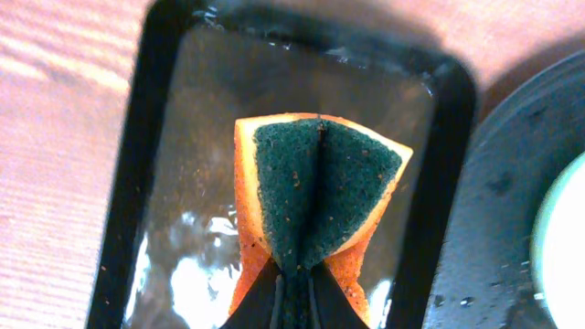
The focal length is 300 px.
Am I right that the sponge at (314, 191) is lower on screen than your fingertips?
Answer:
No
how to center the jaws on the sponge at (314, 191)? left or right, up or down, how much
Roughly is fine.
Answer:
Right by 1 cm and up by 3 cm
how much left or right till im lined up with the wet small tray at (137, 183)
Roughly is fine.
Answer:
Left by 9 cm
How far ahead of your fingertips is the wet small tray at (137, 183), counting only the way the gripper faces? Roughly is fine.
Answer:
8 cm
